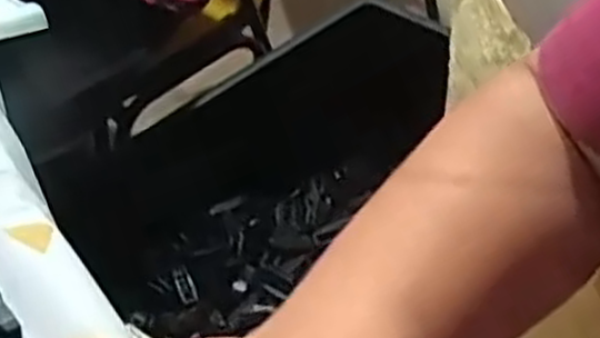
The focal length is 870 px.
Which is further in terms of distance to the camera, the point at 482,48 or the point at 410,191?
the point at 482,48

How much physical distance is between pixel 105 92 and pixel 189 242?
0.205 meters

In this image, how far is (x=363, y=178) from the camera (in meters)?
1.213

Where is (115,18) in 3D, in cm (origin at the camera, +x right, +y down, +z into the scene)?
(-19.1, -15.6, 88.6)

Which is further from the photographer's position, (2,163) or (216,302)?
(216,302)

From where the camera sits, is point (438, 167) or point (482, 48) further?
point (482, 48)

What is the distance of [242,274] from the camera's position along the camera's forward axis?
0.956 m

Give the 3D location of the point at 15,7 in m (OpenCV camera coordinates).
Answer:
(-0.229, -0.130, 0.678)

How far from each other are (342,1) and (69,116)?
0.619m

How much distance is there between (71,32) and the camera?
0.860 metres

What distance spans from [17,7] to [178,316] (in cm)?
38.3

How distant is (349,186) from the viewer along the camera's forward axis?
1.198 meters

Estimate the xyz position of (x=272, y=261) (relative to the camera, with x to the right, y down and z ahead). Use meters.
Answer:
(-0.031, 0.102, 0.968)

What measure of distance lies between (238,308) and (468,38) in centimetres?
47.1

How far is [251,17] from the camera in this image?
114.4 centimetres

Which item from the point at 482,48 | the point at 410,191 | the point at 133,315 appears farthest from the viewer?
the point at 133,315

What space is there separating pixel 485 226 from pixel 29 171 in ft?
1.122

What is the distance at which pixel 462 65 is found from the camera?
1.798 ft

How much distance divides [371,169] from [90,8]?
1.617ft

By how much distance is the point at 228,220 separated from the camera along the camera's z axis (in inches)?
42.72

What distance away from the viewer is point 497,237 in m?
0.294

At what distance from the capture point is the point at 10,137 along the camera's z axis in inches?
22.57

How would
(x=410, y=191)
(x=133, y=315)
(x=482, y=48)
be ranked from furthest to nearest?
1. (x=133, y=315)
2. (x=482, y=48)
3. (x=410, y=191)
